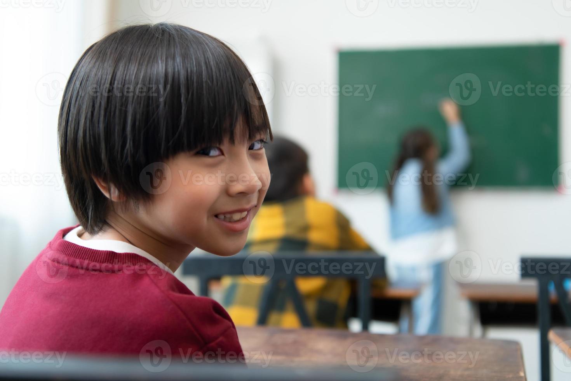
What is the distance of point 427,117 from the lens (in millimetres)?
4277

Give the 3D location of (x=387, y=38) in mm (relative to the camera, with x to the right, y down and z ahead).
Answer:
(780, -1165, 4328)

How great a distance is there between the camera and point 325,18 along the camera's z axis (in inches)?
173

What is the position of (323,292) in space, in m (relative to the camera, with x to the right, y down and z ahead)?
(0.14, 0.38, 2.11)

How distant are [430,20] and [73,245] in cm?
407

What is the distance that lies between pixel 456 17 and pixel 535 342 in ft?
8.02

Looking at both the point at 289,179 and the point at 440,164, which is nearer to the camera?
the point at 289,179

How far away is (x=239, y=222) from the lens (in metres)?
0.71

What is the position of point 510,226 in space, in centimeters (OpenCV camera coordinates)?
(166, 27, 416)

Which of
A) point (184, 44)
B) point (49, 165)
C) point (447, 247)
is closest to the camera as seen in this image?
point (184, 44)

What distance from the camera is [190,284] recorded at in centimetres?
460

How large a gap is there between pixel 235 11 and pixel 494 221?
8.45 feet

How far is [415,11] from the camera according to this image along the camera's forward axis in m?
4.27

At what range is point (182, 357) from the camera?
57cm

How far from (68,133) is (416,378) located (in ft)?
1.94

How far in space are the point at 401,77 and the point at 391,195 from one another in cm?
93

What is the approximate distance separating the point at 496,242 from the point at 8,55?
3.43 m

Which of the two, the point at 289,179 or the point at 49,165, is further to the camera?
the point at 49,165

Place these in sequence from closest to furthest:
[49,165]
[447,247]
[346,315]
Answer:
[346,315] → [49,165] → [447,247]

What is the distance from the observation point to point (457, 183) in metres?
4.20

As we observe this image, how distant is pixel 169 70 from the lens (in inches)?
25.9

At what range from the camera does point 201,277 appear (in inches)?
59.5

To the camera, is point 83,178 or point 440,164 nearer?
point 83,178
